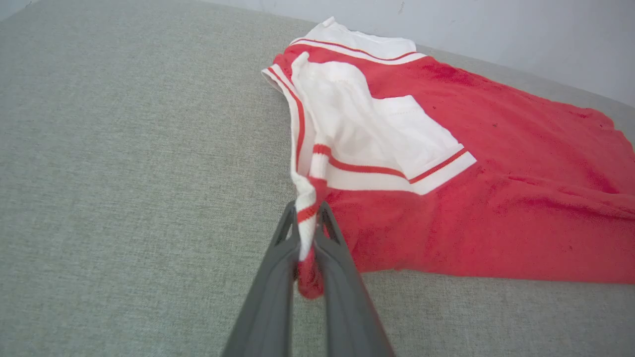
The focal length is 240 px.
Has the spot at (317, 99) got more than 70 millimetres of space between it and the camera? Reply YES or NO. YES.
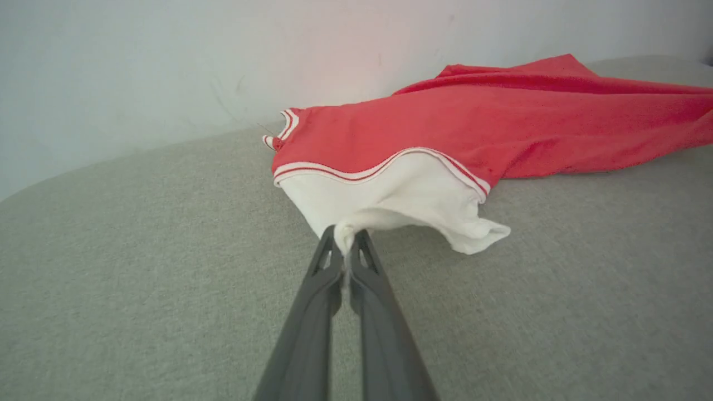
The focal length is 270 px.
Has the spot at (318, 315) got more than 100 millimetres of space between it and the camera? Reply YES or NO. NO.
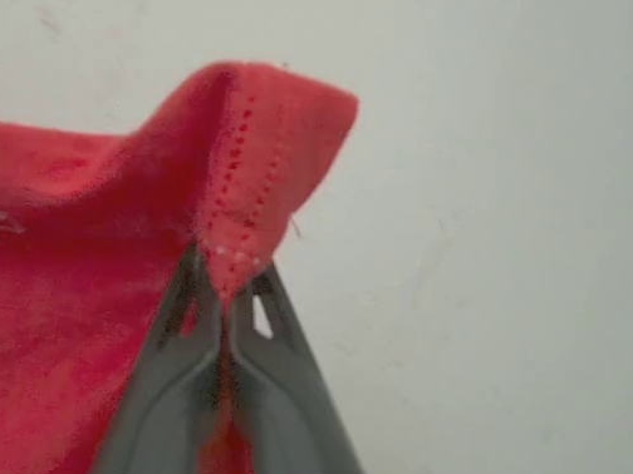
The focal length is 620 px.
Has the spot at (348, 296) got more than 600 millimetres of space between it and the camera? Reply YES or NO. NO.
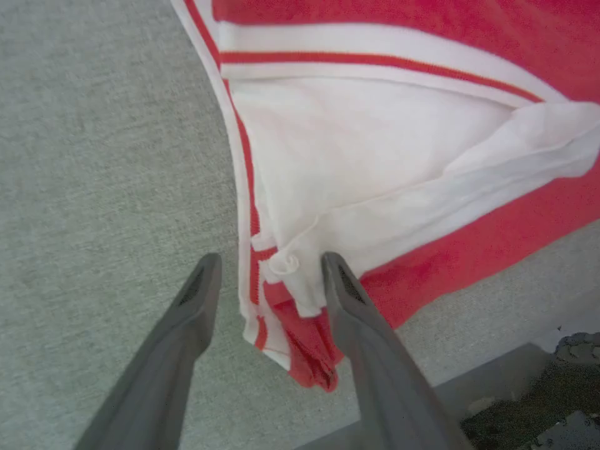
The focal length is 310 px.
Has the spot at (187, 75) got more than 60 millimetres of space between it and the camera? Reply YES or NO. YES.
